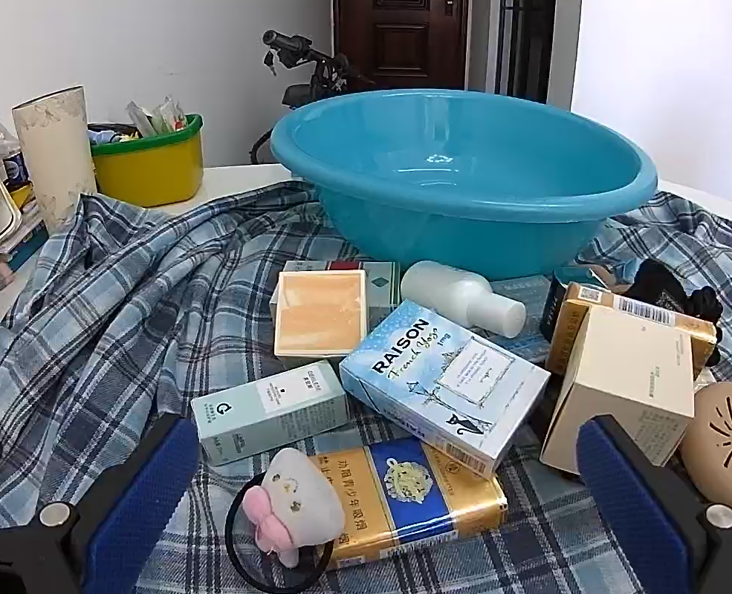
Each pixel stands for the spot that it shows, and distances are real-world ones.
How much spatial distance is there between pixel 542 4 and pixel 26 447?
2681mm

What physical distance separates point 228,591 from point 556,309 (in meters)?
0.233

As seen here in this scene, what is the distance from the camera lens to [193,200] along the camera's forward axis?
1.707 ft

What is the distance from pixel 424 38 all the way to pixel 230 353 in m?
4.192

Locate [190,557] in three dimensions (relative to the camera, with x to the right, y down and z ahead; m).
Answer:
(-0.084, 0.123, 0.179)

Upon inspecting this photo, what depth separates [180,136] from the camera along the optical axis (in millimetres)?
464

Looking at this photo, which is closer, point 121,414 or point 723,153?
point 121,414

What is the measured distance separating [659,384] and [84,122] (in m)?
0.517

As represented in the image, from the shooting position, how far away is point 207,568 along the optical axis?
6.91 inches

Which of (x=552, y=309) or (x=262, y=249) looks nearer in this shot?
(x=552, y=309)

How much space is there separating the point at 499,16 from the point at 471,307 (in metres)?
3.305

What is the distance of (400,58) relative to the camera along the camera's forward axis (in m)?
3.806

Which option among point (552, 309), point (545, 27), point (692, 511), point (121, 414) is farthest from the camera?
point (545, 27)

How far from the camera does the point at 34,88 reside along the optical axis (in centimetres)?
58.4

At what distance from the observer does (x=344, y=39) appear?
3724mm

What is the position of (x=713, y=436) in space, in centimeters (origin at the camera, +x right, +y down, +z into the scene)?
(19.0, 7.9, 18.9)

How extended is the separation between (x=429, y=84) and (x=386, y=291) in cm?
416.9

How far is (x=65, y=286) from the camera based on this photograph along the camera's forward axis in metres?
0.317

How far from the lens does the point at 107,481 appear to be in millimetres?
74

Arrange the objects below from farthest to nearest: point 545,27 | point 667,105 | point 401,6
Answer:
1. point 401,6
2. point 545,27
3. point 667,105

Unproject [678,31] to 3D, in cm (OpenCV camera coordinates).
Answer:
(116.8, -99.9, 119.9)

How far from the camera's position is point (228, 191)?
0.533 m

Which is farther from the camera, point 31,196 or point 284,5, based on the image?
point 284,5
